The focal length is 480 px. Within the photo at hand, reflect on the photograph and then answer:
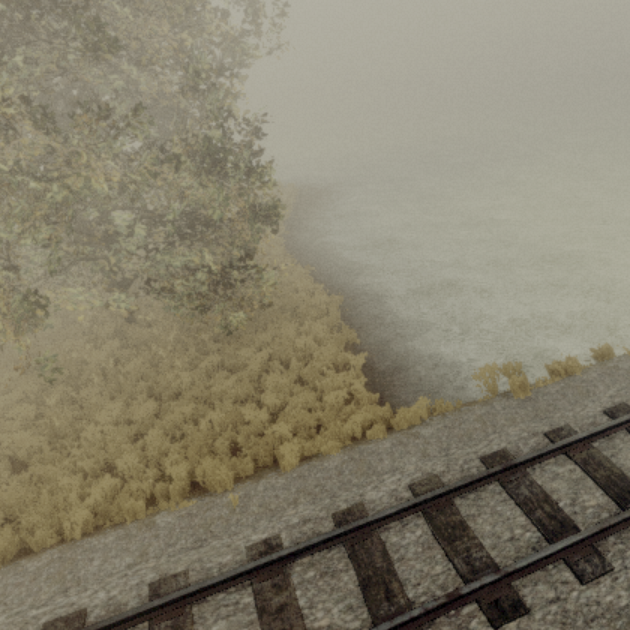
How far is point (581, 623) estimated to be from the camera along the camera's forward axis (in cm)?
606

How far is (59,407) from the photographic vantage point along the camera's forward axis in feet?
41.4

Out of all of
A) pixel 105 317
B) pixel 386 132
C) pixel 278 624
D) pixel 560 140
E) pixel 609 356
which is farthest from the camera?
pixel 386 132

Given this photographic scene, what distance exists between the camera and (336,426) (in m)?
10.3

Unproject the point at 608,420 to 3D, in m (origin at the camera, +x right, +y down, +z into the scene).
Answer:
(5.65, 2.01, 8.81)

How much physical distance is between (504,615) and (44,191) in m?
9.93

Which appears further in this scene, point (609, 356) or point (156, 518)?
point (609, 356)

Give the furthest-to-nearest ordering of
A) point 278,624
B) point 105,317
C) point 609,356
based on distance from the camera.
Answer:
1. point 105,317
2. point 609,356
3. point 278,624

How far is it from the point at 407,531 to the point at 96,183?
8.15 meters

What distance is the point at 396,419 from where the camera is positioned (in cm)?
1006

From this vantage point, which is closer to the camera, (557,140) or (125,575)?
(125,575)

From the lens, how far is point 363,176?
3174 cm

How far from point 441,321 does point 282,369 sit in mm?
5104

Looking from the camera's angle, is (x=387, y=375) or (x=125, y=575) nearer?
(x=125, y=575)

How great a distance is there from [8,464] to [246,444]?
17.2ft

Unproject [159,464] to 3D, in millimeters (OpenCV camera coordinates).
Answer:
(-3218, 3116, 10765)

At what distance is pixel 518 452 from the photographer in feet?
28.0

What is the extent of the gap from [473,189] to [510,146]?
40.5ft

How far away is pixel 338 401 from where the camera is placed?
11.2 m

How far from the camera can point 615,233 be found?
1919 cm

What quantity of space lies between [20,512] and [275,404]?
17.1 ft
